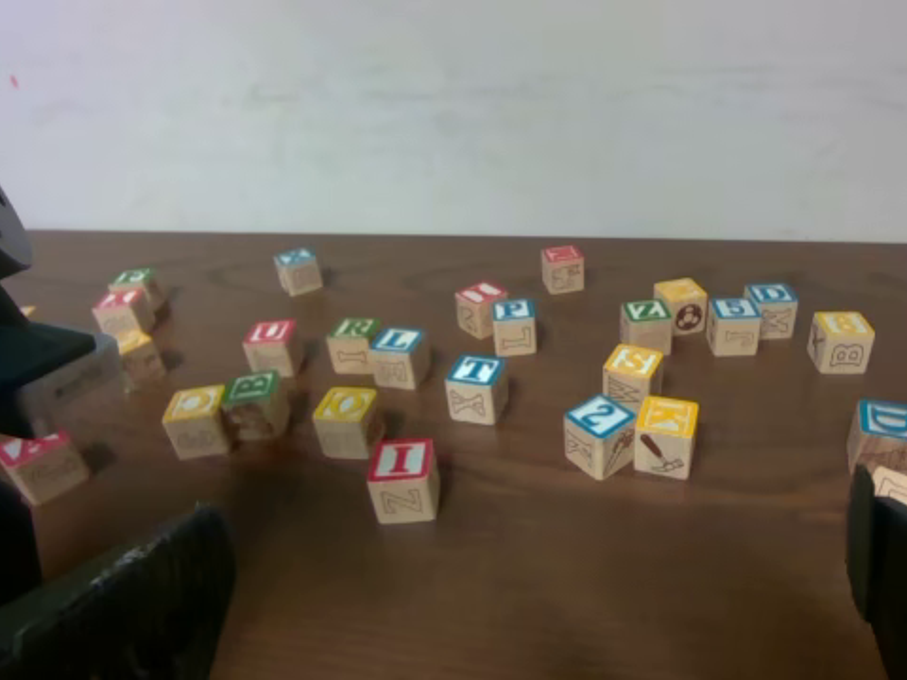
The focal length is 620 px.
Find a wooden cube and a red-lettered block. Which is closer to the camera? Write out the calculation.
Wooden cube: pixel (401, 480), depth ≈ 29.9 cm
Red-lettered block: pixel (271, 340), depth ≈ 41.7 cm
Comparison: 29.9 < 41.7
Closer to the camera: wooden cube
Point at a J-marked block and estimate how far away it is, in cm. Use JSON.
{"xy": [889, 437], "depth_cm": 31.6}
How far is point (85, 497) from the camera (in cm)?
34.2
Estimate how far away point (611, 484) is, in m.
0.331
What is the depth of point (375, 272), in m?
0.572
